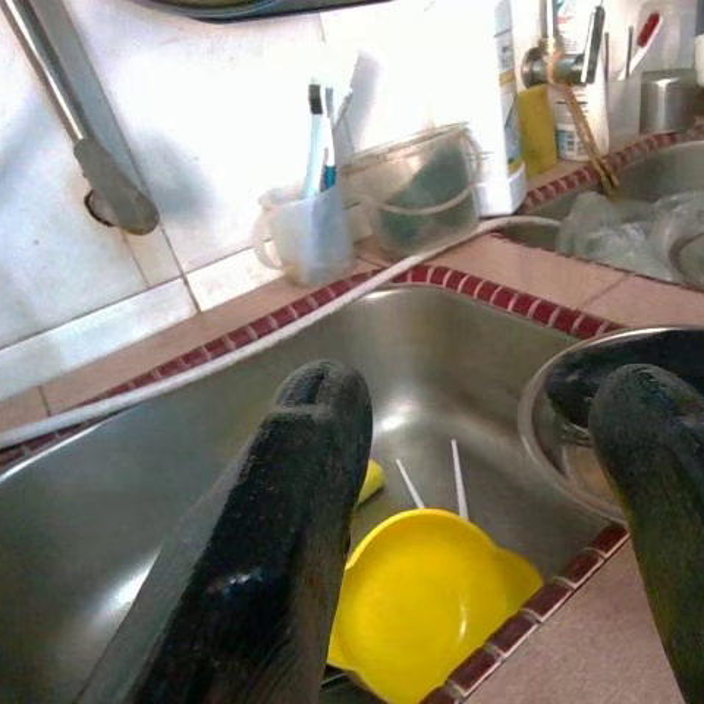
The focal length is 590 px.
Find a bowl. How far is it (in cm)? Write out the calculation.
Location: (414, 602)
Edge pixels: (344, 670), (483, 531)
Span in pixels = √((483 - 344)² + (670 - 531)²) = 197 px
Physical span ≈ 11.0 cm
Distance = focal length × physical span / span in pixels = 590 × 11.0 / 197 = 32.9 cm
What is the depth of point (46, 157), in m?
0.411
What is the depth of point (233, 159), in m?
0.498
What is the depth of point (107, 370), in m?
0.453
